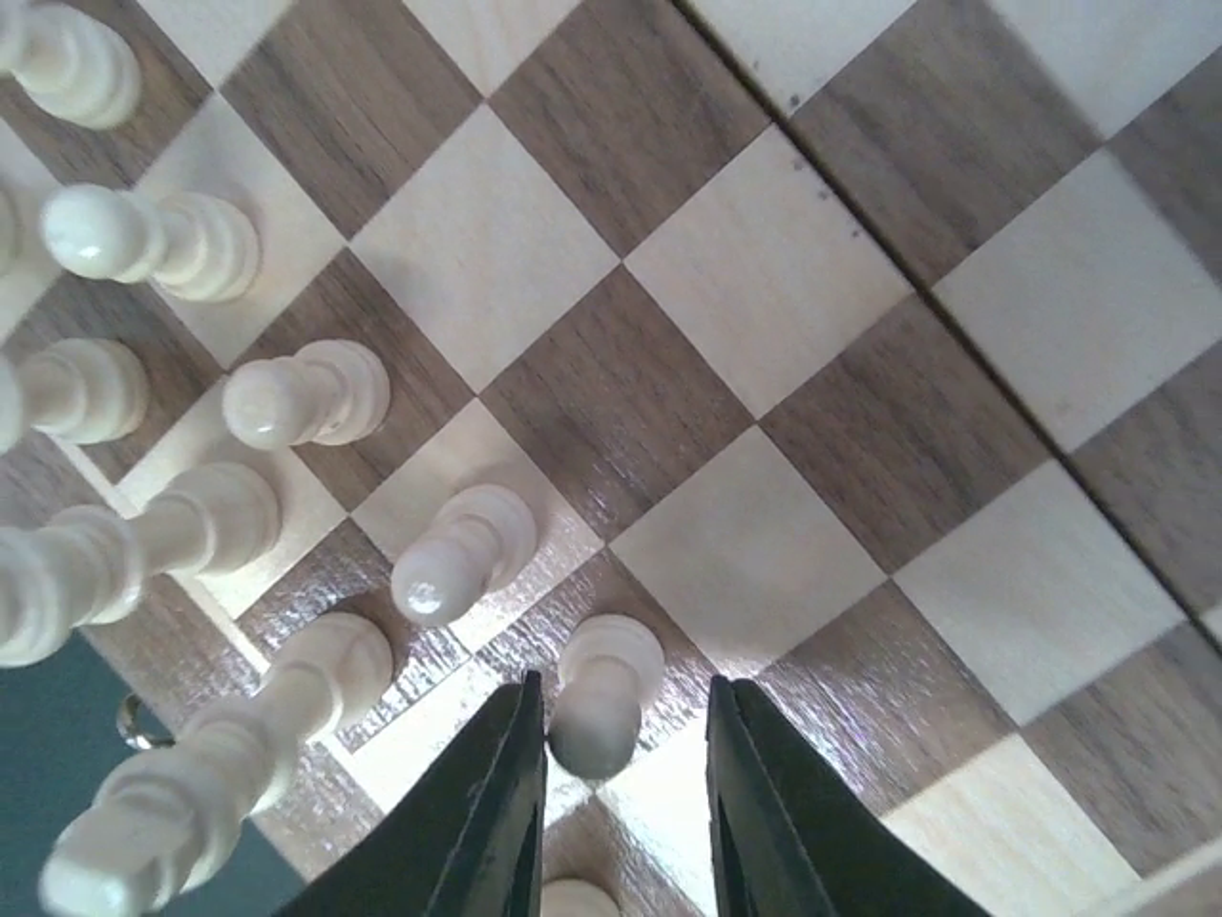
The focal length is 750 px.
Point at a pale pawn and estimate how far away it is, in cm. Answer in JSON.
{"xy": [188, 243], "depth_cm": 10.3}
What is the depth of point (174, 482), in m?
0.112
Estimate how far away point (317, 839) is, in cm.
13.1
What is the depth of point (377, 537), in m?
0.120
